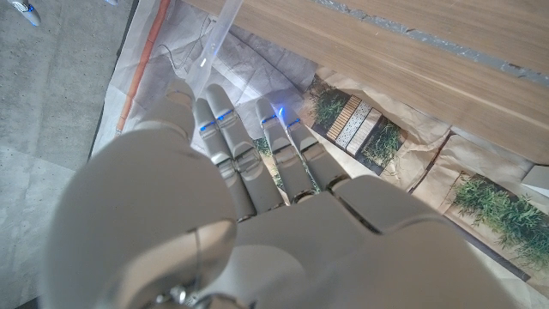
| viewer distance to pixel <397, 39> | 27 cm |
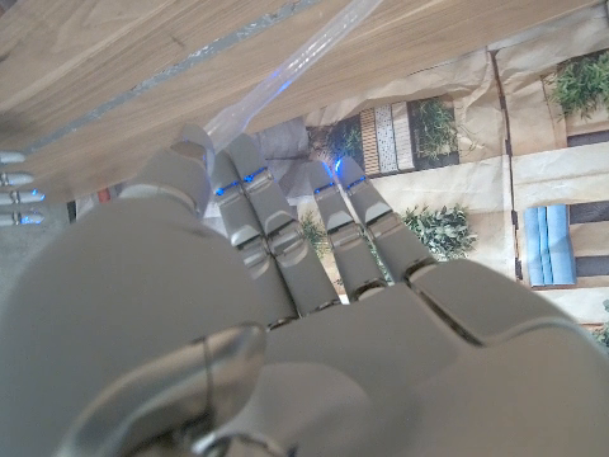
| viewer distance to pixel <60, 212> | 88 cm |
